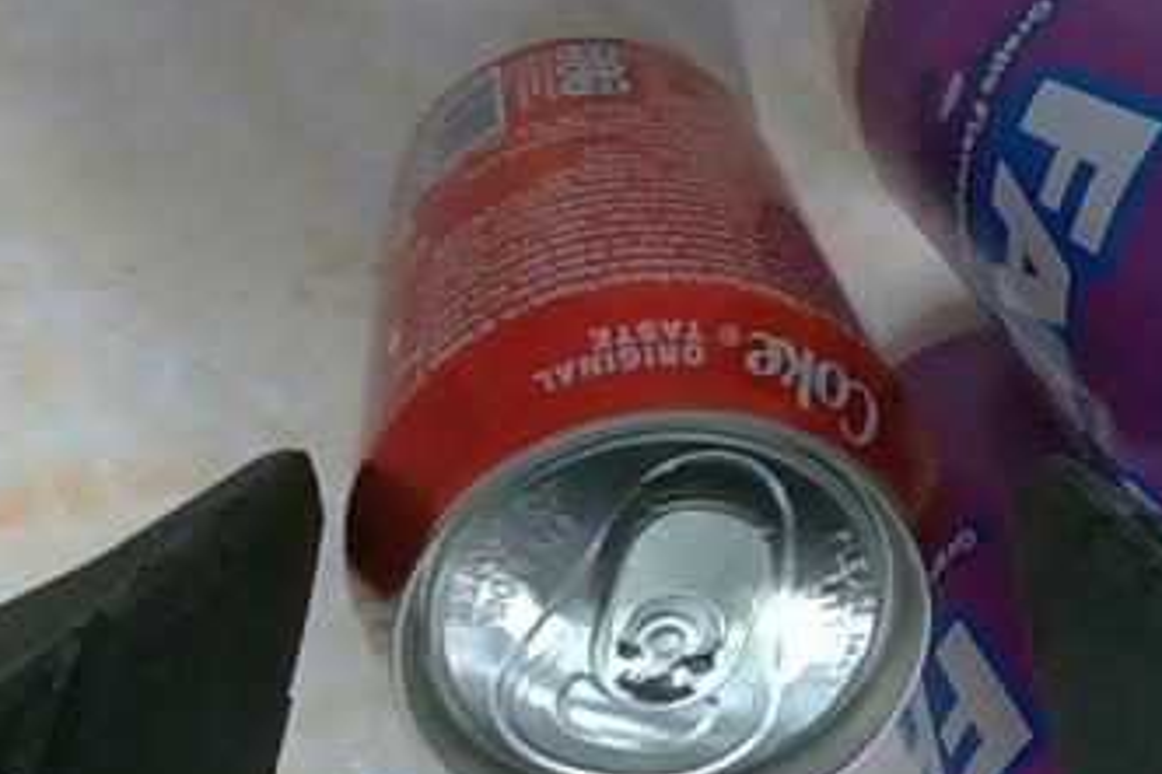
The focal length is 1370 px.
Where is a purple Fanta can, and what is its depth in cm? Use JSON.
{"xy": [978, 740], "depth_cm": 18.2}
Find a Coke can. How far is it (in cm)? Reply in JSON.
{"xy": [635, 562], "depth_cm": 13.0}
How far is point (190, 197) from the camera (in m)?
0.228
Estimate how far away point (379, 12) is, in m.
0.218
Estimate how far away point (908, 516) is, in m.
0.134
